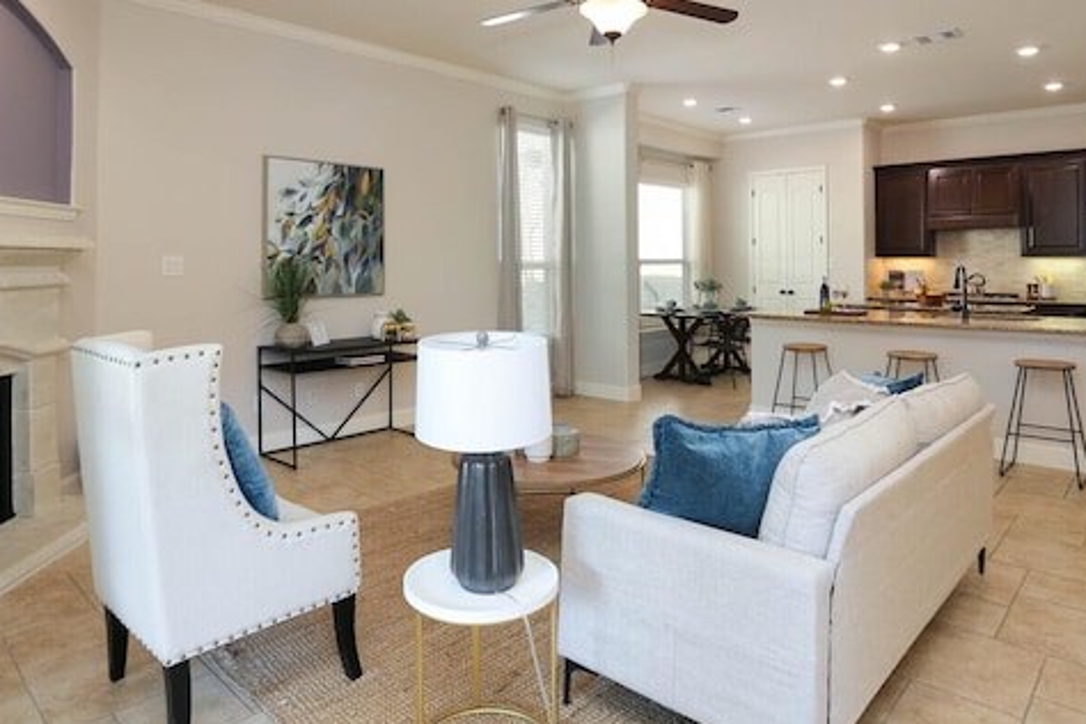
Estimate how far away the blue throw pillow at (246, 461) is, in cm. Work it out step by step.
Endpoints: (220, 405), (275, 520)
Real size: about 37.6 cm
Apparent size = sqrt((275 - 220)^2 + (520 - 405)^2) = 127 px
Focal length: about 750 px
Depth = focal length * real size / apparent size = 750 * 37.6 / 127 = 222.0 cm
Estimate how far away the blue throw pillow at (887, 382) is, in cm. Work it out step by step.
Endpoints: (857, 376), (925, 377)
Real size: about 27.0 cm
Apparent size = sqrt((925 - 857)^2 + (377 - 376)^2) = 68 px
Depth = focal length * real size / apparent size = 750 * 27.0 / 68 = 297.8 cm
